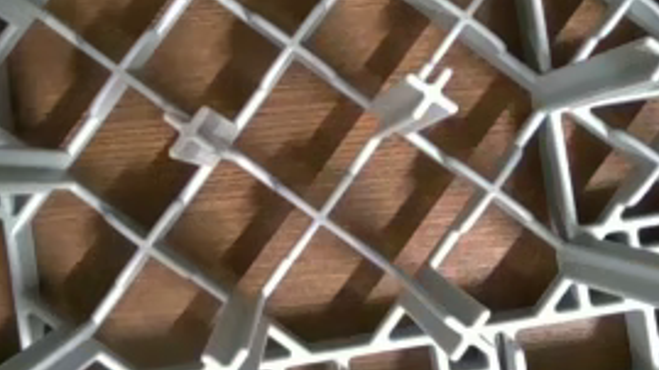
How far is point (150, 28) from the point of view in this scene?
242mm

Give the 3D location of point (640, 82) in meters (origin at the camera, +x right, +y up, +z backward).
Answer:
(0.071, 0.024, -0.182)

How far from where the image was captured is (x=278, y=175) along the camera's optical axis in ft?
0.87

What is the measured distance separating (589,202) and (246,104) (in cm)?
11.8

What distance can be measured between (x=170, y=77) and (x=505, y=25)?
0.369 ft

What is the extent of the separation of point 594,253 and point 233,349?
0.11m

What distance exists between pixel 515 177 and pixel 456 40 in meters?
0.05

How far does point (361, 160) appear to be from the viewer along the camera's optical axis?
0.811 ft

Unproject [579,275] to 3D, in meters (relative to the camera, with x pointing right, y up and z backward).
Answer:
(0.075, -0.027, -0.243)

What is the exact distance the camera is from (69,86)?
0.856ft

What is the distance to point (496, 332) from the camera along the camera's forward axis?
9.94 inches

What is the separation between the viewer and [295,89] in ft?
0.87

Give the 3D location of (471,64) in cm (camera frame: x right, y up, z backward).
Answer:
(4.7, 4.0, -26.6)

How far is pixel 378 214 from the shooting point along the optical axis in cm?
26.6

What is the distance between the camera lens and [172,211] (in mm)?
241

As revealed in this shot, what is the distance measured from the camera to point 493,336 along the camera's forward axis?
25.3 cm

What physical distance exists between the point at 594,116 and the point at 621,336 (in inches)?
2.94

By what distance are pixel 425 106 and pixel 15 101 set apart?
0.497 feet
